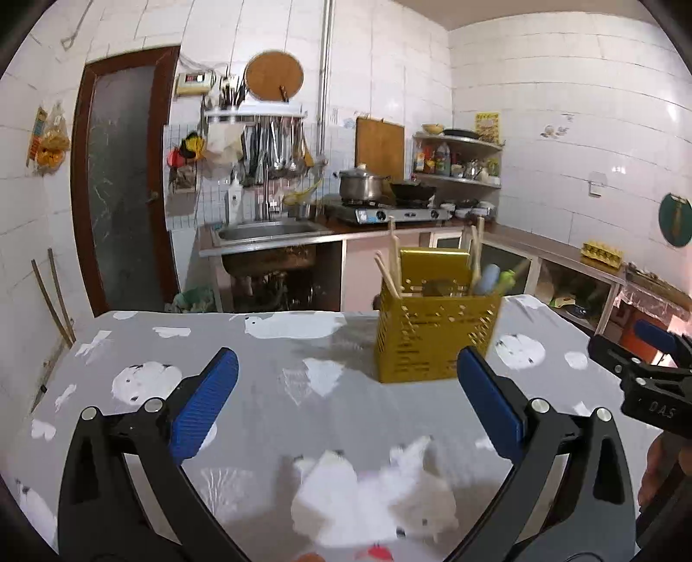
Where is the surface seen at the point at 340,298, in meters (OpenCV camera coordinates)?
(-0.025, 0.113, 1.275)

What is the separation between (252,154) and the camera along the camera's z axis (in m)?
1.300

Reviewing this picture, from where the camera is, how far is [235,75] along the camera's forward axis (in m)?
1.097

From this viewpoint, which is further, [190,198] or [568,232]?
[568,232]

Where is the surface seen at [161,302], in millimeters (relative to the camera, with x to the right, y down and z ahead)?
(-1105, 163, 1322)

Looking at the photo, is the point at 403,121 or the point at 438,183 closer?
the point at 403,121

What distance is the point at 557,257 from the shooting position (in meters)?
1.075

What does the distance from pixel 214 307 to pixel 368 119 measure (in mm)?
1513

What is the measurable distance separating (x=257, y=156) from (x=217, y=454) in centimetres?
143.4

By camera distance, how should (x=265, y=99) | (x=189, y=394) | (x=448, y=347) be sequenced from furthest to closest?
(x=265, y=99) → (x=448, y=347) → (x=189, y=394)

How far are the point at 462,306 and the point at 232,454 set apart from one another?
30.3cm

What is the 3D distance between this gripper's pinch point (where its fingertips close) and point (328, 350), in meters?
0.273

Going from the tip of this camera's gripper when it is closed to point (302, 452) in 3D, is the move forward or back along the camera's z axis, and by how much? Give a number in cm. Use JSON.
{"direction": "forward", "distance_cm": 9.4}

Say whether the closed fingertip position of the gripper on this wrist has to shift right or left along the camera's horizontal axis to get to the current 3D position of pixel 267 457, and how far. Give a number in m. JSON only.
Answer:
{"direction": "left", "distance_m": 0.078}

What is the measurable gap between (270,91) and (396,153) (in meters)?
1.005

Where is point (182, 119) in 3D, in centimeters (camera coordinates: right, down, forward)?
(-88.0, -83.6, 105.8)

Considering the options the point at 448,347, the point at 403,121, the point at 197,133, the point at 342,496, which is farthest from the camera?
the point at 403,121

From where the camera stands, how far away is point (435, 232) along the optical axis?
1472 mm

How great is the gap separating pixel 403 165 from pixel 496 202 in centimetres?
82.0

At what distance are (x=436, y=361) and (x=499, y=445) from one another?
0.275m

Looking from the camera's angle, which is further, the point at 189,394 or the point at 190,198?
the point at 190,198

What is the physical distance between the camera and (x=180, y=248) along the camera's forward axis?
1.300 meters

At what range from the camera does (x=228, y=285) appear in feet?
4.955

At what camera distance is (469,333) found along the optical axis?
1.015ft

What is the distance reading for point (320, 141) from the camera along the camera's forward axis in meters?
1.504

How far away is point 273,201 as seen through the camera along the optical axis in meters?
1.455

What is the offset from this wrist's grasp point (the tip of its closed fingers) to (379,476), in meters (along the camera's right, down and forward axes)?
(0.032, 0.157, 0.070)
